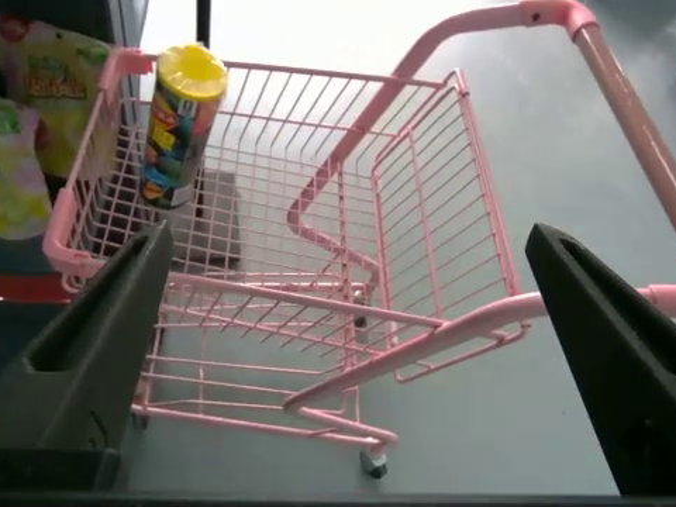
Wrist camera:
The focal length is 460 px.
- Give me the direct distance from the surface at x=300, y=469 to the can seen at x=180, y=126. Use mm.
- 837 mm.
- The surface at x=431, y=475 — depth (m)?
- 1.104 m.
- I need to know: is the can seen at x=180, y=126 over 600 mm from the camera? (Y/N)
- N.
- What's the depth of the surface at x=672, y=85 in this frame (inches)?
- 99.6 in.
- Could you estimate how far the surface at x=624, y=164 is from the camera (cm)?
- 203.2 cm.
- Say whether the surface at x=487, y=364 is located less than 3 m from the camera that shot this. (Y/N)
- Y.
